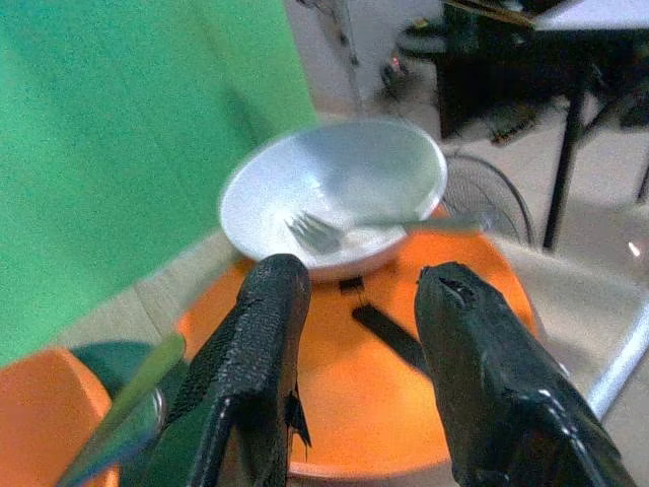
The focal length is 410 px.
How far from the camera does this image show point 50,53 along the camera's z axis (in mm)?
280

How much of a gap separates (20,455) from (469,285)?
266 millimetres

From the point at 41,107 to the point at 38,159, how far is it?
37 millimetres

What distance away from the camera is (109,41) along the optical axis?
11.70 inches

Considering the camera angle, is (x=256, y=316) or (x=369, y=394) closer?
(x=256, y=316)

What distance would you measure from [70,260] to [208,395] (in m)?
0.333

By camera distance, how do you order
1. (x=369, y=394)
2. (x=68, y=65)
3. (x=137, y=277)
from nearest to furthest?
(x=369, y=394) → (x=68, y=65) → (x=137, y=277)

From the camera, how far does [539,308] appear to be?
0.253m

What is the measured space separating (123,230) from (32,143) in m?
0.090

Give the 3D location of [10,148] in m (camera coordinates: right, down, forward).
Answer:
(-0.221, -0.067, 0.285)

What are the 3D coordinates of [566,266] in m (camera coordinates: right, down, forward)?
(0.156, 0.014, 0.272)

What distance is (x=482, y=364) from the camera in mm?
65

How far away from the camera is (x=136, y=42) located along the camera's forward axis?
1.009ft

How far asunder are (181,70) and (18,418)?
26.5 cm

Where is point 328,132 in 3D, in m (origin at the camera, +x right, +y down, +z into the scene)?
(-0.001, -0.091, 0.334)

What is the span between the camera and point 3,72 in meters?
0.269

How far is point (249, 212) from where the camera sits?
0.300m

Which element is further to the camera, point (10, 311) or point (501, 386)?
point (10, 311)

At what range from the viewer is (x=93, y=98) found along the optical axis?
0.998ft

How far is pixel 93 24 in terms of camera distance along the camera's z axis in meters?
0.288

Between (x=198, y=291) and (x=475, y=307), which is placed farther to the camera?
(x=198, y=291)

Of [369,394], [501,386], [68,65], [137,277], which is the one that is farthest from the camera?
[137,277]

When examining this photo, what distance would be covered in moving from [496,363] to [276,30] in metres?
0.381
